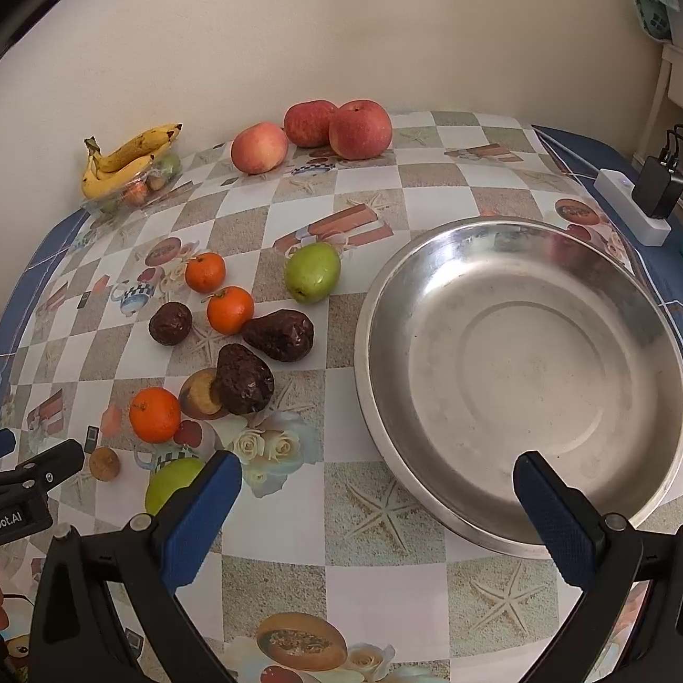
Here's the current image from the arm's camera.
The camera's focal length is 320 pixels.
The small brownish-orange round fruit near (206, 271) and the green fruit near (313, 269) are 98 millimetres apart.
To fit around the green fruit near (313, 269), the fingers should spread 42 millimetres.
